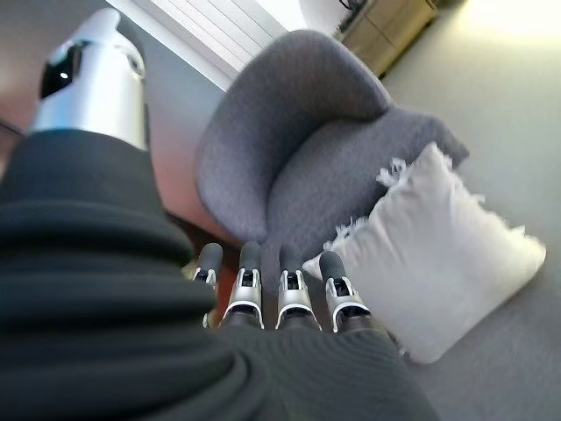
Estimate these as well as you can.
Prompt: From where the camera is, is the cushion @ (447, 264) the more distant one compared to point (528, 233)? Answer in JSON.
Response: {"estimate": false}

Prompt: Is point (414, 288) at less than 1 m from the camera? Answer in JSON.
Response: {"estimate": true}

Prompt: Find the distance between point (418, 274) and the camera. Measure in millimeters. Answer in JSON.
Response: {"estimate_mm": 581}

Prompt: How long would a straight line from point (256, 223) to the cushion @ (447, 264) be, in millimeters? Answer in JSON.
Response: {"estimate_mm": 582}

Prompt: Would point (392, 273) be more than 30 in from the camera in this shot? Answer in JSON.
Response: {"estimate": false}

